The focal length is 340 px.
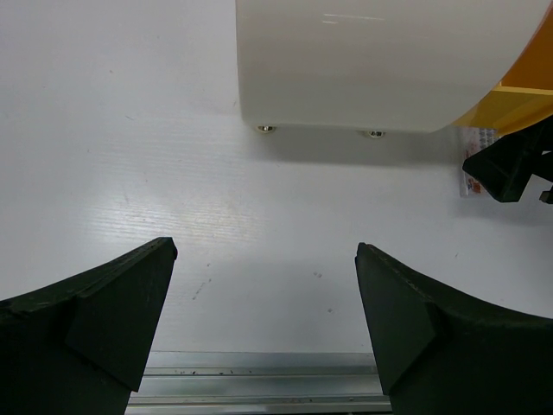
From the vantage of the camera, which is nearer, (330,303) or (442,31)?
(442,31)

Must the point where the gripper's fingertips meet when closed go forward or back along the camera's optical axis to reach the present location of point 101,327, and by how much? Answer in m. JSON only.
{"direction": "back", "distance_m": 0.062}

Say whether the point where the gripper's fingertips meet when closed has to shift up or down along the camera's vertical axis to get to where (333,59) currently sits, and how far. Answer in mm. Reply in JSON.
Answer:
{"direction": "up", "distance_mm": 106}

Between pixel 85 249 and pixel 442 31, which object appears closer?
pixel 442 31

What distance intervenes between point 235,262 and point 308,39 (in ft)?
0.784

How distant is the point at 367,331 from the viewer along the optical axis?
1.213 feet

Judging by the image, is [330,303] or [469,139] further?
[469,139]

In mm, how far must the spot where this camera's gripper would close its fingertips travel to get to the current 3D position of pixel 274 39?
119

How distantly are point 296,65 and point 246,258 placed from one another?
21.8cm

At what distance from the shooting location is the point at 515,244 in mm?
398

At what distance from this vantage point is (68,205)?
353 millimetres

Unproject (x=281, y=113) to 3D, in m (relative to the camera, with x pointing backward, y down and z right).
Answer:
(-0.255, -0.073, 0.004)

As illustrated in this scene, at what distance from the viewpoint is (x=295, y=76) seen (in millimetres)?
211

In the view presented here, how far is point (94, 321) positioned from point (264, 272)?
0.940 ft

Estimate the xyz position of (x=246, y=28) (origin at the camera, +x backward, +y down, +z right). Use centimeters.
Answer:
(-18.4, -9.9, -1.6)

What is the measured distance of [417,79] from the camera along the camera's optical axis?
0.689ft

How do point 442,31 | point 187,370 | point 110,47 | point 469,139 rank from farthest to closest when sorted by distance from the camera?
point 469,139 > point 110,47 > point 187,370 > point 442,31

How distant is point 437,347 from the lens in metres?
0.078

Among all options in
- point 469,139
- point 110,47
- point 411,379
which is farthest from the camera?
point 469,139

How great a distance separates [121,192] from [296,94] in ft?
0.752

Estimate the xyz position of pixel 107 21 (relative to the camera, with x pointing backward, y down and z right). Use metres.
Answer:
(-0.379, -0.214, -0.191)

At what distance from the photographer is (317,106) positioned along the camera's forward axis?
0.243 metres

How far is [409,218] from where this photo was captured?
0.388m

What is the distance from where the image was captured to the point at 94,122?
1.197 ft

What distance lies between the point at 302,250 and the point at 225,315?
0.353ft

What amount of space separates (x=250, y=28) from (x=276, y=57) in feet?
0.073

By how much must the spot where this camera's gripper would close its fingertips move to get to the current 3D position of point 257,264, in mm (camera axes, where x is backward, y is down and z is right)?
(-216, 41, -14)
